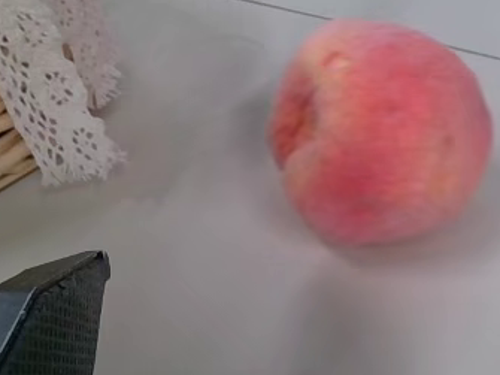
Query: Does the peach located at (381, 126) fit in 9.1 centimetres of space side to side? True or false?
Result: True.
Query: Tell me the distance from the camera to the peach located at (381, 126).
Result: Approximately 15.2 centimetres.
